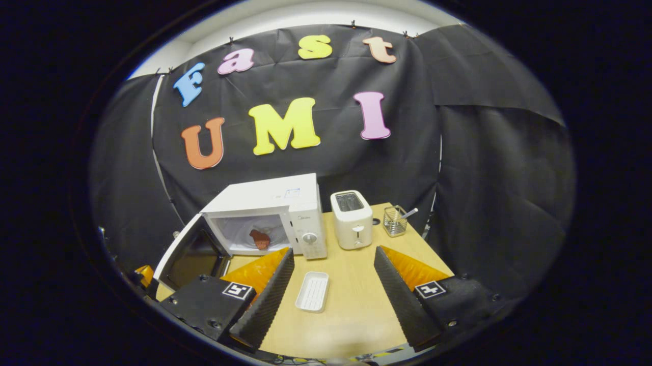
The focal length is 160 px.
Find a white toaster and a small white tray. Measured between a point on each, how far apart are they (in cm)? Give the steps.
White toaster: pixel (352, 210), depth ≈ 55.9 cm
Small white tray: pixel (311, 299), depth ≈ 34.9 cm
Offset in the image plane ≈ 29.5 cm
Depth offset = 55.9 - 34.9 = 21.0 cm
Total distance = sqrt(offset in the image plane^2 + depth offset^2) = sqrt(29.5^2 + 21.0^2) = 36.2 cm
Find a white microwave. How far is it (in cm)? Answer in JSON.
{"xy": [272, 206], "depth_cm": 43.1}
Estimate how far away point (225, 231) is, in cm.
50.5
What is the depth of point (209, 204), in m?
0.471
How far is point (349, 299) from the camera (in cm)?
34.9
